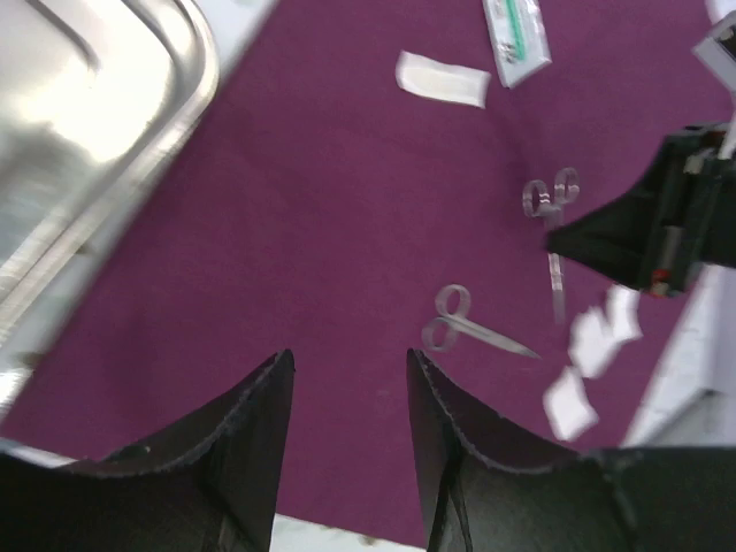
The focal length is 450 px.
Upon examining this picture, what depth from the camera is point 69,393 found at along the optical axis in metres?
0.216

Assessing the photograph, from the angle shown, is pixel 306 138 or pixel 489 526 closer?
pixel 489 526

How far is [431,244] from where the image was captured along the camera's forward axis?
0.322m

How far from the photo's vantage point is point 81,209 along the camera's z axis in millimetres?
203

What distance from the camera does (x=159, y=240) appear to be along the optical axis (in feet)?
0.735

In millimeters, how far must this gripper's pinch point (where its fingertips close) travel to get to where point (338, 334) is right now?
147

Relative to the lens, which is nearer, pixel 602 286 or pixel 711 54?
pixel 711 54

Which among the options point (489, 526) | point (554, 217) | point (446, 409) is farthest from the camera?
point (554, 217)

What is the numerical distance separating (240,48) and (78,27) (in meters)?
0.070

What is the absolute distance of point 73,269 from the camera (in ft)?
0.678

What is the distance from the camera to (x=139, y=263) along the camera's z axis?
0.725 feet

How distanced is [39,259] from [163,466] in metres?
0.188

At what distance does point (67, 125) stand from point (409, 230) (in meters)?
0.199

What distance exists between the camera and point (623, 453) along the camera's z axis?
3.4cm

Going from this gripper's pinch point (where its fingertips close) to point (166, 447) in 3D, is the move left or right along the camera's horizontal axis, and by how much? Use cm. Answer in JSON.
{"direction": "left", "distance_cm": 2.6}

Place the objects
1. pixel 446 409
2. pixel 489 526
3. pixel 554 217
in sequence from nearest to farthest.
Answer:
pixel 489 526 < pixel 446 409 < pixel 554 217

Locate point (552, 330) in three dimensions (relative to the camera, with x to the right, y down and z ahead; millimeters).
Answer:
(169, 48, 426)

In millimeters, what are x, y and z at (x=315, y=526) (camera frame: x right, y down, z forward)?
(-43, 176, 319)

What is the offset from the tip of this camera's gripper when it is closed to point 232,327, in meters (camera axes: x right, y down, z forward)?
(-0.073, 0.003, 0.106)

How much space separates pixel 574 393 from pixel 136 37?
47.5 centimetres

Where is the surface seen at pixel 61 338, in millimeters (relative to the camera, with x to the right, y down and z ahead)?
(-148, 28, 209)

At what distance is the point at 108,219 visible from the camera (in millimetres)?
210

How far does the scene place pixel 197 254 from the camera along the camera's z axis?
23.6cm

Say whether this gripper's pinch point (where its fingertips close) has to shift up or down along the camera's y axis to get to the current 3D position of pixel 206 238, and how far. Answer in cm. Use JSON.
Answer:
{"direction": "up", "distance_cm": 4.6}

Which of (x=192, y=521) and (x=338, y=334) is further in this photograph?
(x=338, y=334)

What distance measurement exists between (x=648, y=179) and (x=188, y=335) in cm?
28.7

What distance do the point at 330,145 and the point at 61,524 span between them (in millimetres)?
246
